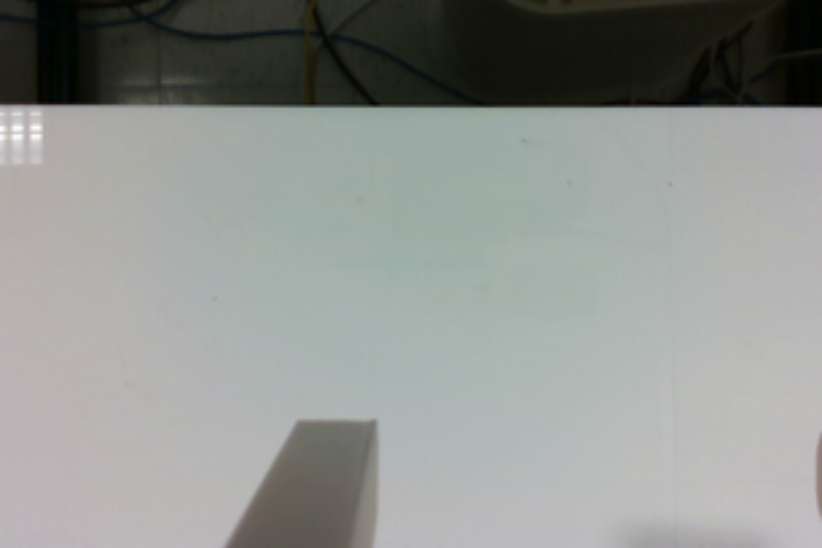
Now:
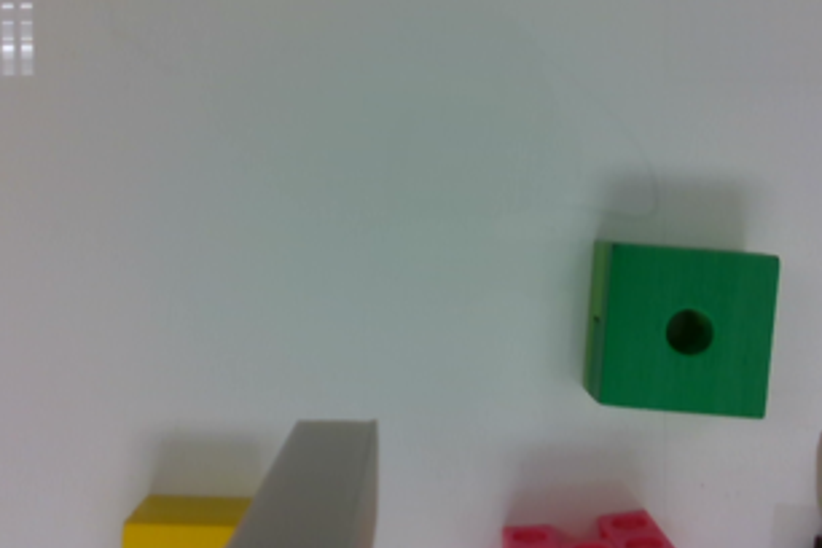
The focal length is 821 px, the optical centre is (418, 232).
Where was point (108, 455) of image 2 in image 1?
out of view
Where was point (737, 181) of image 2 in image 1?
[754, 537]
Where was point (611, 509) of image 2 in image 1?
out of view
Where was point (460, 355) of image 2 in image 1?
out of view
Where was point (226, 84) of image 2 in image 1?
[245, 442]
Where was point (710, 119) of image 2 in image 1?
[726, 475]
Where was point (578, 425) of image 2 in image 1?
out of view
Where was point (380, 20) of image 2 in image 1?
[397, 376]
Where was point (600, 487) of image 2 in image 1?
out of view
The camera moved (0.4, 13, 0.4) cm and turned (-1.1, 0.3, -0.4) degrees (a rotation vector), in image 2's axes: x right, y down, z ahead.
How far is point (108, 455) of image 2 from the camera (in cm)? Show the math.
In image 1: out of view, so can't triangulate
Depth: about 31.6 cm
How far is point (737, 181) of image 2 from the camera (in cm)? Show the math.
In image 1: (754, 537)
Lens distortion: small
Corrected for the turn = (754, 537) rotated by (1.1, -0.3, 0.4) degrees = (745, 521)
Disparity in y = 521 - 181 = 340 px
Pixels from centre = 521 - 232 = 289 px
Depth = (focal length * move down - pixels from centre * move ahead) / disparity = (821 * 13 - 289 * 0.4) / 340 = (10673 - 115.6) / 340 = 10557.4 / 340 = 31.1 cm
